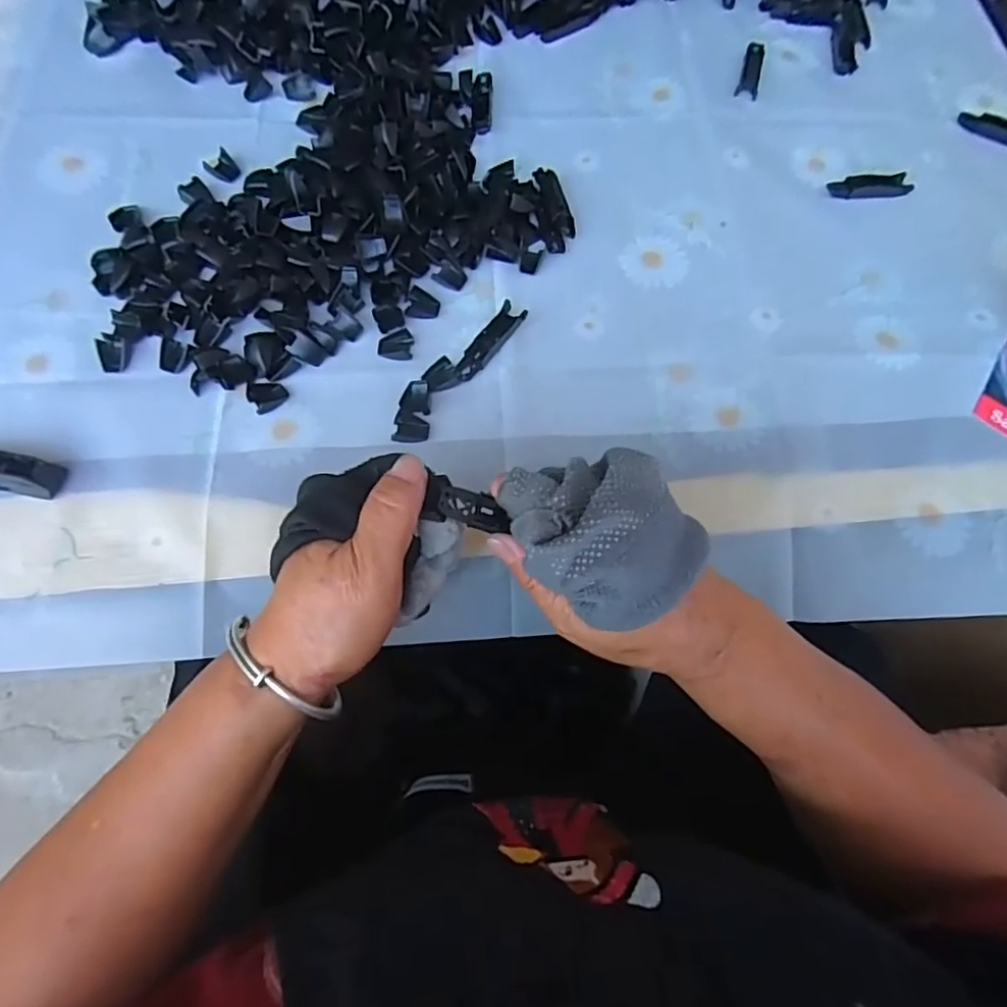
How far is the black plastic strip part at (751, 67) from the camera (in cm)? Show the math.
Edge pixels: (759, 43), (746, 94)
Physical span: about 4.6 cm
Span in pixels = sqrt((759 - 746)^2 + (94 - 43)^2) = 53 px
Focal length: about 610 px
Depth = focal length * physical span / span in pixels = 610 * 4.6 / 53 = 52.9 cm
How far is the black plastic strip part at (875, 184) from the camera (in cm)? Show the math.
Edge pixels: (826, 189), (914, 186)
Physical span: about 7.0 cm
Span in pixels = sqrt((914 - 826)^2 + (189 - 186)^2) = 88 px
Depth = focal length * physical span / span in pixels = 610 * 7.0 / 88 = 48.5 cm
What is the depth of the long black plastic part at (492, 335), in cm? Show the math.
Edge pixels: (522, 310), (464, 381)
Physical span: about 6.2 cm
Span in pixels = sqrt((522 - 464)^2 + (381 - 310)^2) = 92 px
Depth = focal length * physical span / span in pixels = 610 * 6.2 / 92 = 41.1 cm
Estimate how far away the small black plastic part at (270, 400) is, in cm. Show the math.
Edge pixels: (245, 395), (289, 395)
Physical span: about 2.9 cm
Span in pixels = 289 - 245 = 44 px
Depth = focal length * physical span / span in pixels = 610 * 2.9 / 44 = 40.2 cm
